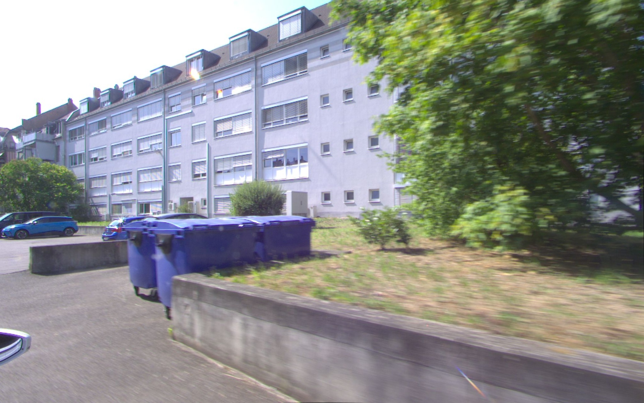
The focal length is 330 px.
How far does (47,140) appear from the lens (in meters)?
42.6

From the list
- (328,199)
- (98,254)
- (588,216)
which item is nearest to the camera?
(588,216)

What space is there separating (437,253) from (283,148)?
18998 mm

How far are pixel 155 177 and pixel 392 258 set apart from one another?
32134 mm

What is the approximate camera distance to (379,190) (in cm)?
1966

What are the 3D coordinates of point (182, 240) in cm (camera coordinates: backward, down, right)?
(-412, 39, -175)

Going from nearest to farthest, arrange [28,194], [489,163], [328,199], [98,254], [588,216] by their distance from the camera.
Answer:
[588,216] < [489,163] < [98,254] < [328,199] < [28,194]

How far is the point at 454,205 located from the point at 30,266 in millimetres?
10448

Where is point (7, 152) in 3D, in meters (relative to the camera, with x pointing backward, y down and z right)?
(-50.57, -8.18, -48.40)

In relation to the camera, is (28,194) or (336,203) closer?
(336,203)

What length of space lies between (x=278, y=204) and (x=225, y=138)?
10836 mm

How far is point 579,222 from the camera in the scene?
4097 millimetres

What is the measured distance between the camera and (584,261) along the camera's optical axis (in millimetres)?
4376

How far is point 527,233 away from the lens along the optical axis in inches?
150

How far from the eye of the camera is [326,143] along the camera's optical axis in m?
21.6

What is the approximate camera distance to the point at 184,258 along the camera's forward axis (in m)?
4.10

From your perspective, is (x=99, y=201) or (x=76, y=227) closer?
(x=76, y=227)

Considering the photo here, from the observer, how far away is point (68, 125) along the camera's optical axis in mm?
42229

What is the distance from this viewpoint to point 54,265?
28.0 feet

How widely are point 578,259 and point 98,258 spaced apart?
1095cm

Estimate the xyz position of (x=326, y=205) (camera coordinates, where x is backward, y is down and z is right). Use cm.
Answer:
(-2136, -14, 24)

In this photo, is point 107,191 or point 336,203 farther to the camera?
point 107,191

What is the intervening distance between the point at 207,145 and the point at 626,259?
2756 centimetres
